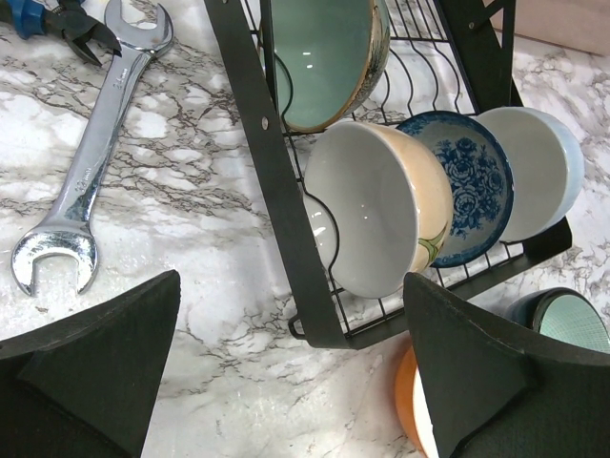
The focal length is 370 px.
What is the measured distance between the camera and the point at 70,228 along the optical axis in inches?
8.94

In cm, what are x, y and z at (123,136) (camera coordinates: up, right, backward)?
(6.7, -12.9, -25.9)

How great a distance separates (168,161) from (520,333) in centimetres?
24.9

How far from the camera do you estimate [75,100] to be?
25.0 cm

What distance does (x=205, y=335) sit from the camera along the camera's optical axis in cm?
25.5

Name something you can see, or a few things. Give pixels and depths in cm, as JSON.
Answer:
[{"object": "dish rack", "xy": [281, 191], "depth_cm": 24.5}]

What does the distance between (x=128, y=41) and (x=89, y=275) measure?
170mm

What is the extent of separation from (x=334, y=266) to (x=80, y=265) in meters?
0.17

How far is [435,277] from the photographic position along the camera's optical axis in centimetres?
35.8

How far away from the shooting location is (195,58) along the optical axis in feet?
0.98

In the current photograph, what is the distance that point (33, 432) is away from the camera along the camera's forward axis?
7.0cm

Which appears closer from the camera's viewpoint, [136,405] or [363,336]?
[136,405]

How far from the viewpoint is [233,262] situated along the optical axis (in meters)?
0.28

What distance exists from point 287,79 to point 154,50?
10.1cm

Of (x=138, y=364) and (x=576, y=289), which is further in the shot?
(x=576, y=289)

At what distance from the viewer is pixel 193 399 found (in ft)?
0.80

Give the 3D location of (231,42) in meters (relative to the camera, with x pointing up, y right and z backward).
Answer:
(0.141, -0.057, -0.273)

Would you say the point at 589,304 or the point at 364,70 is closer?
the point at 364,70
